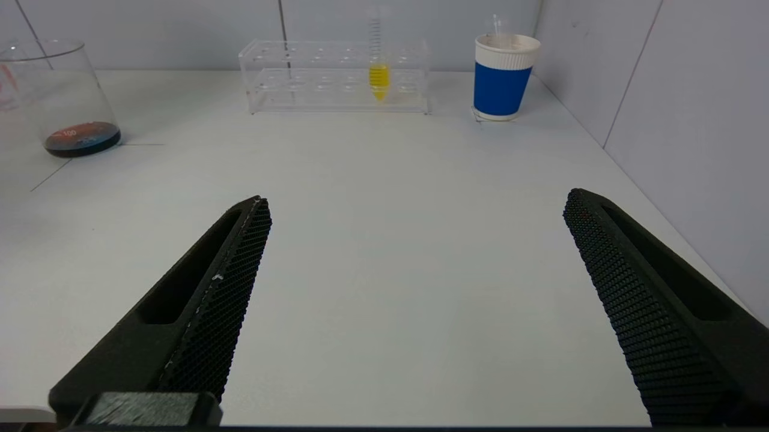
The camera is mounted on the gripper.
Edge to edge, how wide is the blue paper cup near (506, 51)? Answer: 0.062 m.
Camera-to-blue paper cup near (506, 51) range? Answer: 0.441 m.
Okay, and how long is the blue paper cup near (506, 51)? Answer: 0.109 m.
